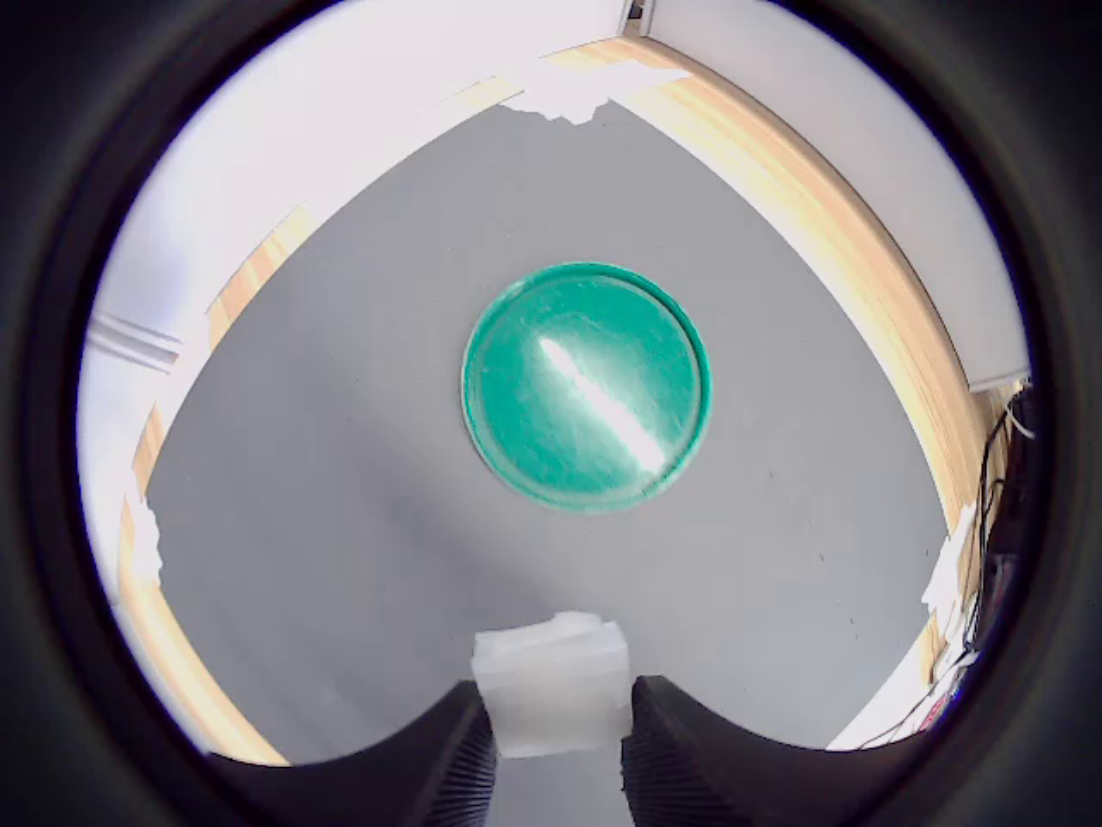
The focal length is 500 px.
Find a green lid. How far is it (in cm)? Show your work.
Location: (588, 383)
Endpoints: (462, 387), (710, 387)
Apparent size = 710 − 462 = 248 px
True size ≈ 8.7 cm
Depth = focal length × true size / apparent size = 500 × 8.7 / 248 = 17.5 cm
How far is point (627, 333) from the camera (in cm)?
17.1
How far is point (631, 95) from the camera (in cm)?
19.2
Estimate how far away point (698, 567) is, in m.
0.165
